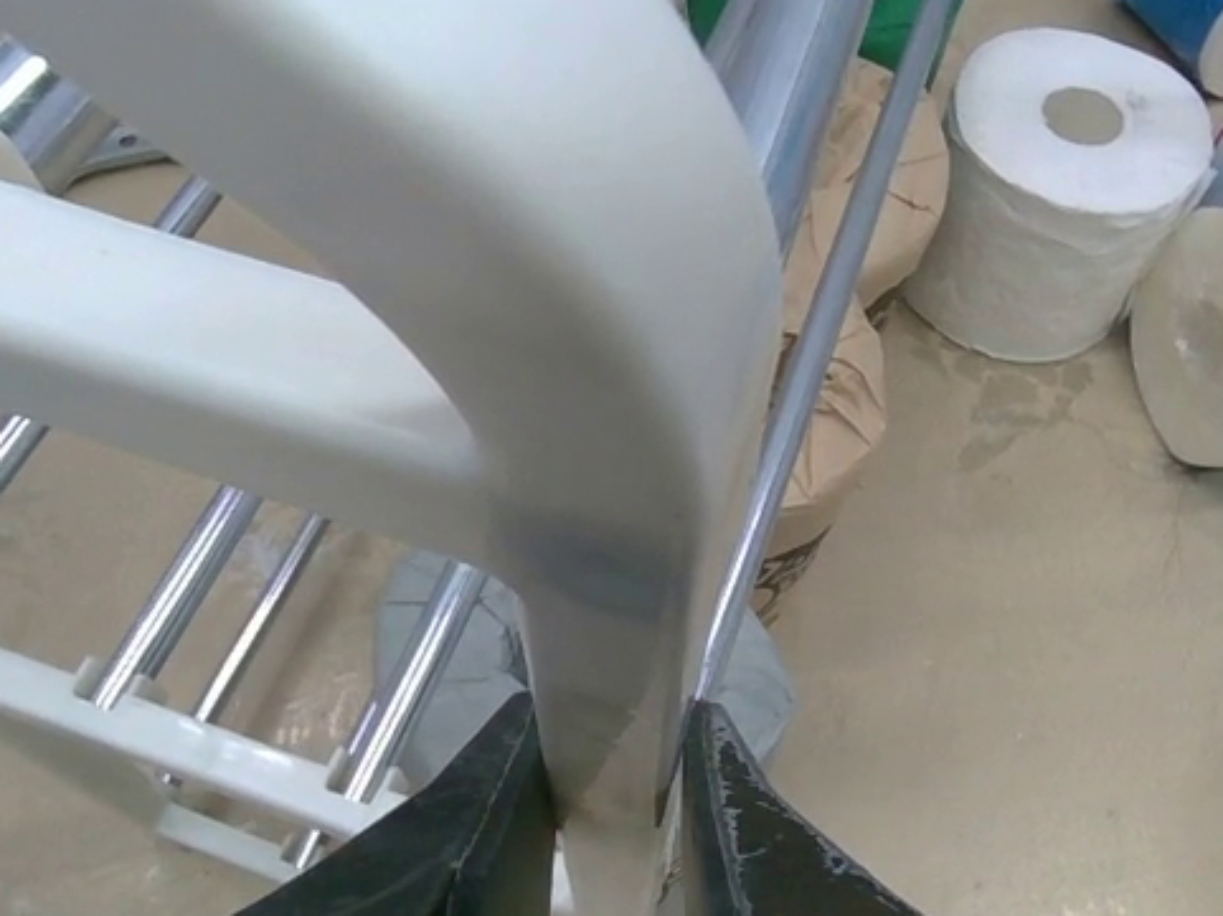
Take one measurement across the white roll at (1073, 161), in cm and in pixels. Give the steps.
Physical span ≈ 14.5 cm
Edge pixels: (1019, 358), (1107, 38)
Apparent span = √((1107 - 1019)² + (358 - 38)²) = 332 px
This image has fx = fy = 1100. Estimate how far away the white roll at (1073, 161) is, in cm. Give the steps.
Distance = focal length · physical span / apparent span = 1100 · 14.5 / 332 = 48.0 cm
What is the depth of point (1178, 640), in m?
0.461
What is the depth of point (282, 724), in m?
0.422
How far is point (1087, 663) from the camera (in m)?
0.453
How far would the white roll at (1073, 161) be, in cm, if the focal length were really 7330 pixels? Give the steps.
Distance = focal length · physical span / apparent span = 7330 · 14.5 / 332 = 320.1 cm
